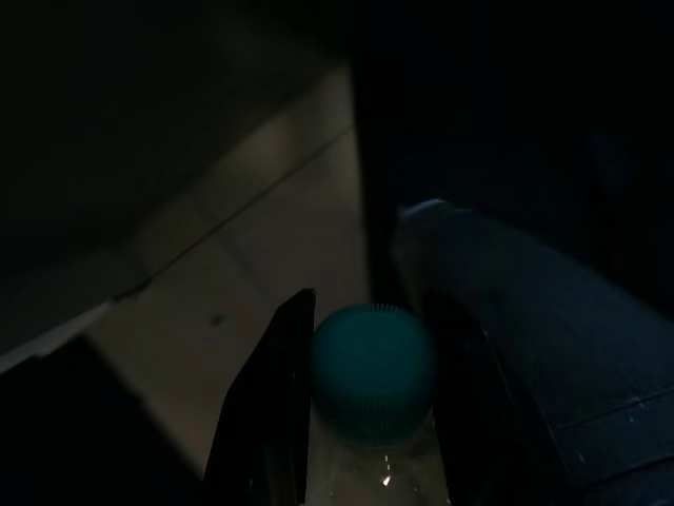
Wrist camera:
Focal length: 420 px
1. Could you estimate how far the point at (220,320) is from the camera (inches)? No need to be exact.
~26 inches
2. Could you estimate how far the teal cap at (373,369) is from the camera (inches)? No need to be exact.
~3 inches
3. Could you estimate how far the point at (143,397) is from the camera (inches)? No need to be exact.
~28 inches
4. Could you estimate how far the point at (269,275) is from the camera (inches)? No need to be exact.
~25 inches
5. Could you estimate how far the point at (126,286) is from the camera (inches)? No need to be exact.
~24 inches
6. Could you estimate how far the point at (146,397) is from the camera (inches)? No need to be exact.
~28 inches
